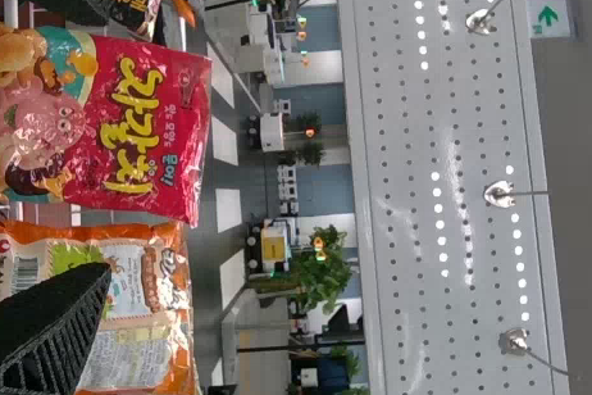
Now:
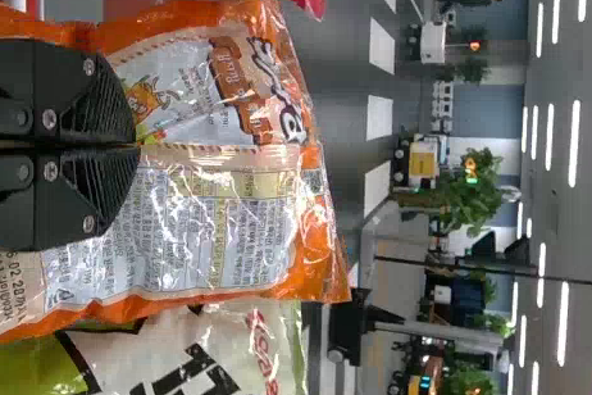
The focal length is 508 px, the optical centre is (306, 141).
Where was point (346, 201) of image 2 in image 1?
[203, 297]
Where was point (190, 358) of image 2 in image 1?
out of view
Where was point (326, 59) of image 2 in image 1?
hidden
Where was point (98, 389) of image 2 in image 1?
out of view
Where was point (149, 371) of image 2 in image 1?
out of view
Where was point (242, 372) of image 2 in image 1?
out of view
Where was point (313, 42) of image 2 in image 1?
hidden
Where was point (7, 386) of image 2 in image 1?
out of view
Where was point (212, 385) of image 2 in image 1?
out of view
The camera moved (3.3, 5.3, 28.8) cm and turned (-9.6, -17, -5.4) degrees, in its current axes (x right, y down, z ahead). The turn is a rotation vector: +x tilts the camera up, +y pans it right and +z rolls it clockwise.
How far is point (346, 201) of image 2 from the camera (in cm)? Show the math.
In image 1: (203, 297)
Lens distortion: small
Without the rotation = (203, 297) rotated by (9.6, 17, 5.4) degrees = (347, 202)
Shift in x = 347 - 346 = 1 px, too small to triangulate
Estimated depth ≈ 490.1 cm
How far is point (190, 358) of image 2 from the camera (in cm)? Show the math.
In image 1: out of view, so can't triangulate
Estimated depth ≈ 23.8 cm
